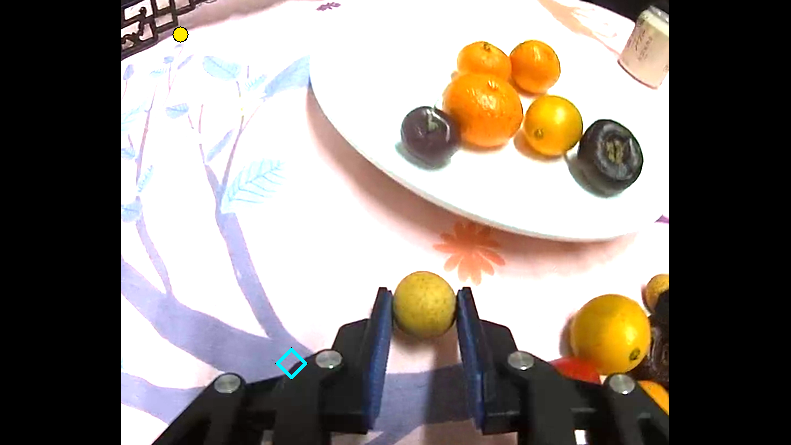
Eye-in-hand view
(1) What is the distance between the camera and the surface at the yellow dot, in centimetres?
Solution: Close to 24.3 cm.
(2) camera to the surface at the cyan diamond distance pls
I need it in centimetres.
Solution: Roughly 11.7 cm.
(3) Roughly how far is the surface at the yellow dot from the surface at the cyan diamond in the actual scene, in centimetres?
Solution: Approximately 31.9 cm.
